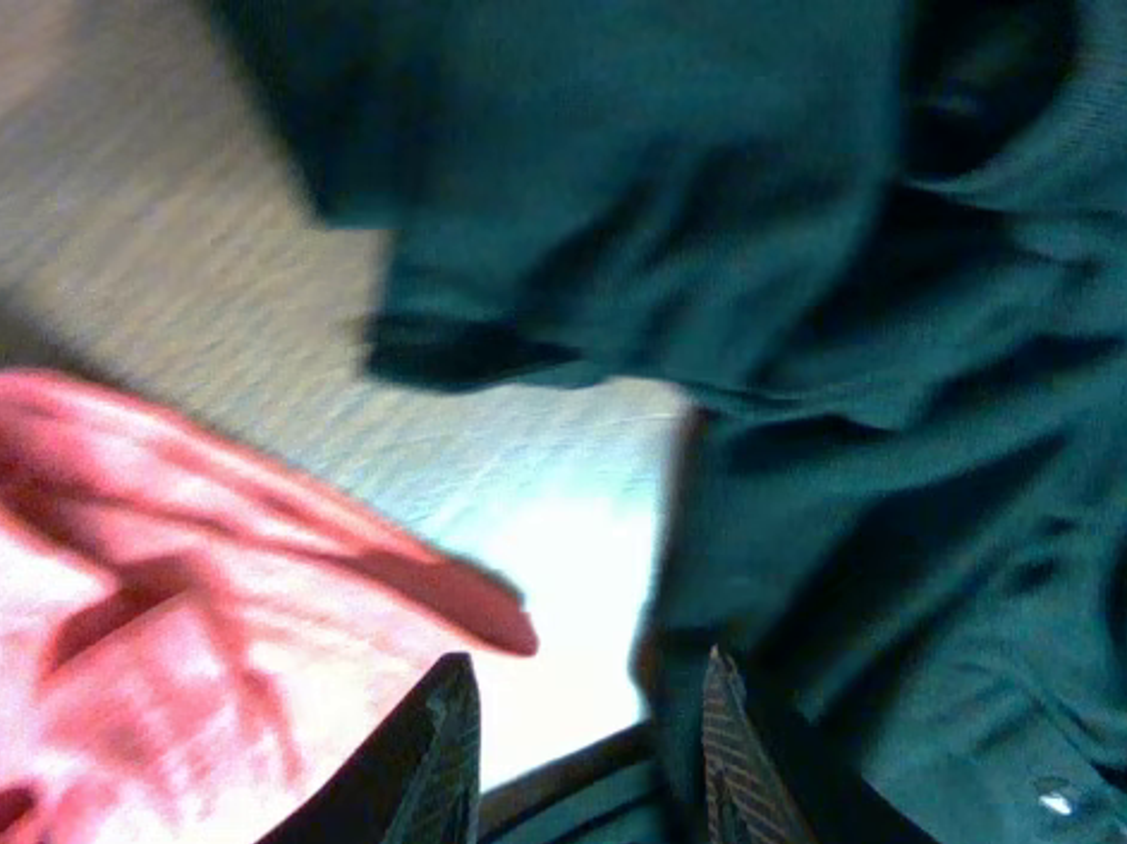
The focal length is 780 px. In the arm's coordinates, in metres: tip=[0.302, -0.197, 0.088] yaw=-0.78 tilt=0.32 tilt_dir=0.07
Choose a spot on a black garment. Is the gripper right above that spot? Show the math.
Black garment: at (979, 264)
Where the gripper would land: (503, 494)
Gap right in the image: about 0.096 m
Gap up in the image: about 0.055 m
Image right, in the arm's axes = (cos(yaw), sin(yaw)) = (cos(-0.78), sin(-0.78)) = (0.711, -0.703)
Image up, in the arm's axes = (-sin(yaw), cos(yaw)) = (0.703, 0.711)
Move = gap right * image right + gap up * image up = 0.096 * (0.711, -0.703) + 0.055 * (0.703, 0.711) = (0.107, -0.028) m
New position = tip + move = (0.302, -0.197) + (0.107, -0.028) = (0.409, -0.225) m
Distance to move = sqrt(0.107^2 + (-0.028)^2) = 0.111 m
Lined up (within 0.02 m)? 0.111 >= 0.02, so no
